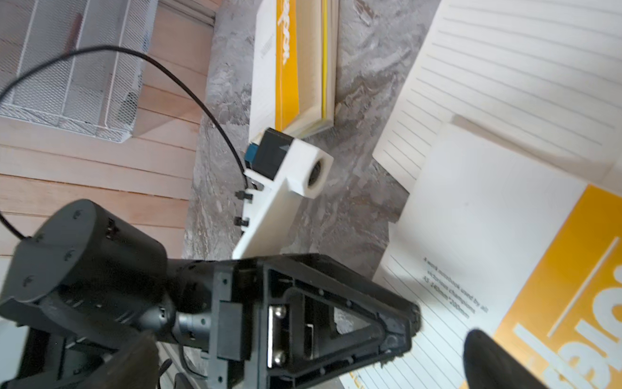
the surface at (283, 72) range from camera ... 0.335 m
the surface at (151, 293) depth ... 0.213 m
the surface at (597, 250) depth from viewpoint ... 0.147 m
